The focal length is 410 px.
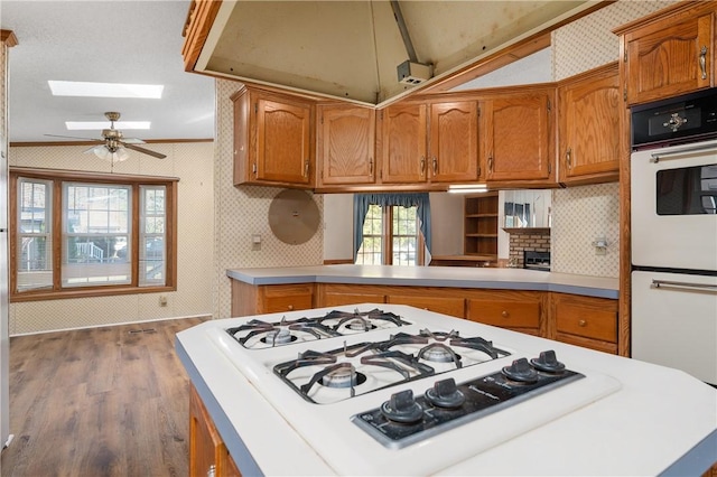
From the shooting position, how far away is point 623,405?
0.69 meters

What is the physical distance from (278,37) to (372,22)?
23 cm

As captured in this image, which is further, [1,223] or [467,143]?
[467,143]

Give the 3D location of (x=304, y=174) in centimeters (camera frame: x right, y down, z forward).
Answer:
(-43, -51, 326)

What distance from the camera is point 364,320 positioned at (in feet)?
4.21

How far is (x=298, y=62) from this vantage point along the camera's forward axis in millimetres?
1038

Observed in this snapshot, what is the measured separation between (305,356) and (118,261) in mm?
6039

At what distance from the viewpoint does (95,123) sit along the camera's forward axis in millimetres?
4668

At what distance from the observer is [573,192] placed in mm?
3014

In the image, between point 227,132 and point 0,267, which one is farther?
point 227,132

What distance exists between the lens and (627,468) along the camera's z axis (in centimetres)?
51

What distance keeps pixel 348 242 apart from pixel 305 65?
20.4 ft

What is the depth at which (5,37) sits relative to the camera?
97.0 inches

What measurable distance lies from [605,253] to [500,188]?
32.8 inches

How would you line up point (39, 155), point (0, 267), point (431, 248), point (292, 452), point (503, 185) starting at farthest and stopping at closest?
point (431, 248)
point (39, 155)
point (503, 185)
point (0, 267)
point (292, 452)

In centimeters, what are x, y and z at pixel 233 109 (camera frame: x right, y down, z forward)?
(-102, -106, 337)

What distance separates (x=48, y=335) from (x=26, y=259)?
1.02m

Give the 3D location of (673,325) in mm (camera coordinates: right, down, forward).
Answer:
(1431, 394, 1868)

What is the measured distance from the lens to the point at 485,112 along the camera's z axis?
2990 mm

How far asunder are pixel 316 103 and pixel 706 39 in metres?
2.38

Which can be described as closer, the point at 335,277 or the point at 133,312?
the point at 335,277

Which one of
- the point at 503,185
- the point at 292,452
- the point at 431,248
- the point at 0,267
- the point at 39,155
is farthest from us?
the point at 431,248

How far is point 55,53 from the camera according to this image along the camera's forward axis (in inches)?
112
